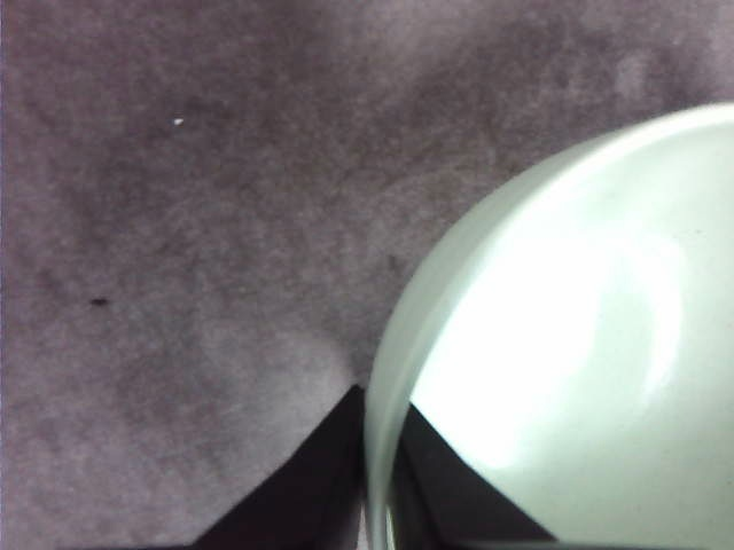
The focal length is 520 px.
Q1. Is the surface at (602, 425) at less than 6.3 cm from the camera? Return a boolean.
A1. False

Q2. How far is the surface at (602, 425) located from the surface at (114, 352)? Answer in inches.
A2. 5.4 in.

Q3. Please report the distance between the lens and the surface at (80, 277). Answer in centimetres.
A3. 12.5 cm.

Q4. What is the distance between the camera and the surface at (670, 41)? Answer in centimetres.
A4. 14.7 cm.

